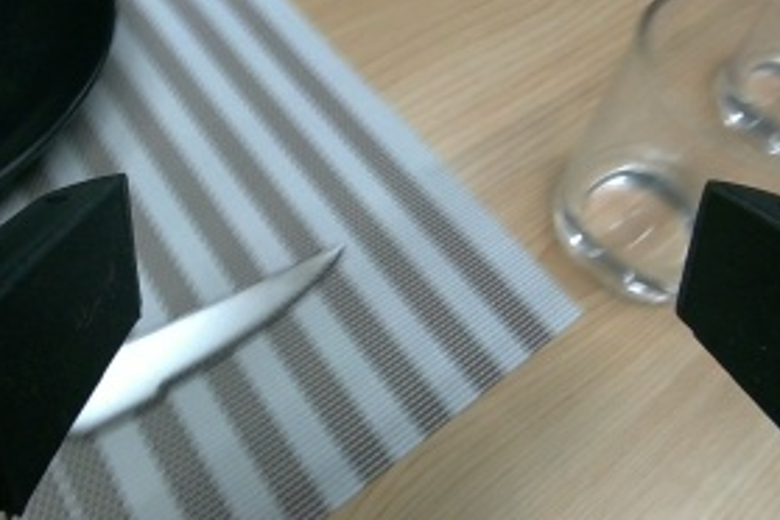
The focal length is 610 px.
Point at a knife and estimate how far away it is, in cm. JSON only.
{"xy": [157, 359], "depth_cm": 18.7}
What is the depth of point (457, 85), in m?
0.27
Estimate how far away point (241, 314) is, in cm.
19.8
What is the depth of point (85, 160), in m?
0.23
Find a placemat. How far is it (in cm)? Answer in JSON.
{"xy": [280, 169], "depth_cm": 23.6}
